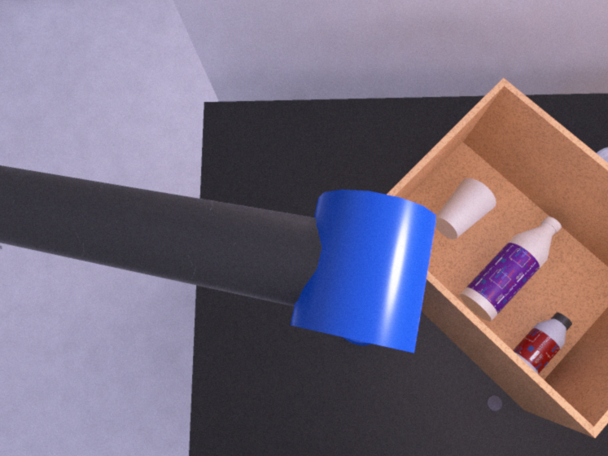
From the viewpoint of this photo, the bottle at (509, 270) is 31.7 inches away.
From the viewpoint of this photo, the cup at (464, 208) is 32.0 inches away.
The depth of the spot at pixel (132, 132) minus the depth of the coin at (494, 402) comes out to 43.6 inches.
Seen from the camera, of the spot at pixel (419, 335) and the spot at pixel (360, 192) the further one is the spot at pixel (419, 335).
A straight line from the cup at (464, 208) to the coin at (494, 402) would be 13.1 inches long.
The spot at pixel (579, 335) and the bottle at (509, 270) sit about 7.2 inches from each other.
The spot at pixel (556, 183) and the spot at pixel (197, 233) differ in depth, and the closer of them is the spot at pixel (197, 233).
Measured from the camera, the spot at pixel (221, 247) is 11.1 inches away.
